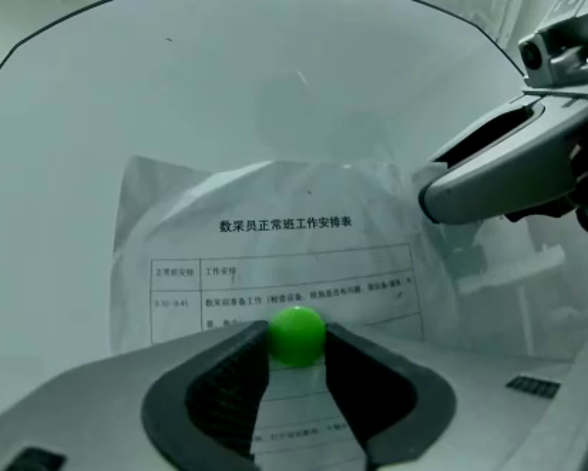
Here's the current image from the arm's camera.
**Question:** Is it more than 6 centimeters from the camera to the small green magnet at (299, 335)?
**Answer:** yes

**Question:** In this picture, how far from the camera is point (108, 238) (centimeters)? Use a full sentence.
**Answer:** In camera coordinates, point (108, 238) has a depth of 10.3 centimeters.

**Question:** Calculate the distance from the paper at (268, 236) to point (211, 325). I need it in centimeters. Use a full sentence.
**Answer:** Going straight from the paper at (268, 236) to point (211, 325) covers 5.4 centimeters.

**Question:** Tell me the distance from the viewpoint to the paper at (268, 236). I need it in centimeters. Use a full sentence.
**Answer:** The paper at (268, 236) sits 11.6 centimeters from the camera.

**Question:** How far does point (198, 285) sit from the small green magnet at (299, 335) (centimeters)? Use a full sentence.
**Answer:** The actual distance between the small green magnet at (299, 335) and point (198, 285) is close to 6.0 centimeters.

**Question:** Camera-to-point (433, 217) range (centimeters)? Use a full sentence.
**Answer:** Point (433, 217) has a depth from the camera of 10.5 centimeters.

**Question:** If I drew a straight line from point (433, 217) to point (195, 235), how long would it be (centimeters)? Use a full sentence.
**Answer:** From point (433, 217) to point (195, 235) it is 13.0 centimeters.

